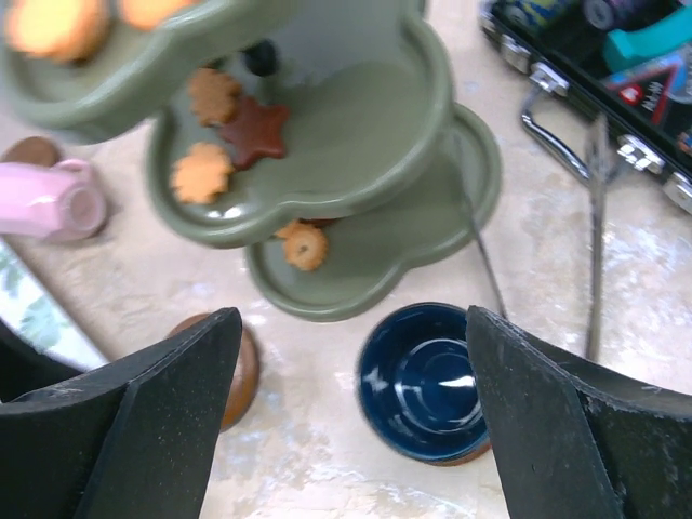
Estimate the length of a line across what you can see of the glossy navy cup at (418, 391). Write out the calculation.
Actual span ≈ 8.7 cm
Endpoints: (403, 308), (432, 462)
Span in pixels = sqrt((432 - 403)^2 + (462 - 308)^2) = 157 px
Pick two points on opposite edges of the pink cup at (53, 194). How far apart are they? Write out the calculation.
Actual span ≈ 8.0 cm
Endpoints: (53, 167), (53, 241)
Span in pixels = 241 - 167 = 74 px
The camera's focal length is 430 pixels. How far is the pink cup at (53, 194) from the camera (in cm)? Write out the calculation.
Distance = focal length * actual span / span in pixels = 430 * 8.0 / 74 = 46.5 cm
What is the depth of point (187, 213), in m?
0.279
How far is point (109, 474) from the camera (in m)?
0.072
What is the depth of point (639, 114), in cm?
30.6
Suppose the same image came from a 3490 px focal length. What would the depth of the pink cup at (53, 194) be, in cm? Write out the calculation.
Distance = focal length * actual span / span in pixels = 3490 * 8.0 / 74 = 377.3 cm
